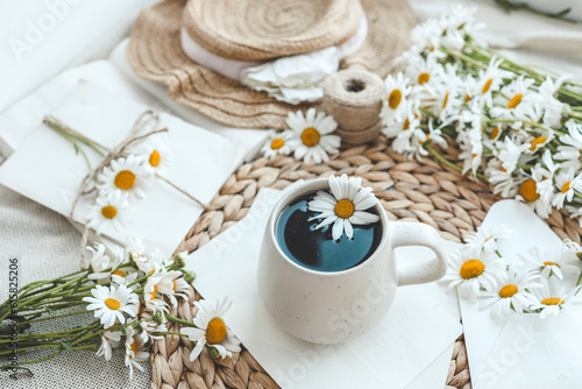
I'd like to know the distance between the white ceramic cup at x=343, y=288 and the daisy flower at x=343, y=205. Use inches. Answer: 2.2 inches
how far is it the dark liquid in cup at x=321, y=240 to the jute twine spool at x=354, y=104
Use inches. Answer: 6.7 inches
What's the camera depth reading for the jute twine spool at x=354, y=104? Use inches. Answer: 26.4 inches
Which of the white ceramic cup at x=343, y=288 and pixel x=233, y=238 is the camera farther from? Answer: pixel x=233, y=238
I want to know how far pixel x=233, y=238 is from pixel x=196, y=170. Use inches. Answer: 3.1 inches
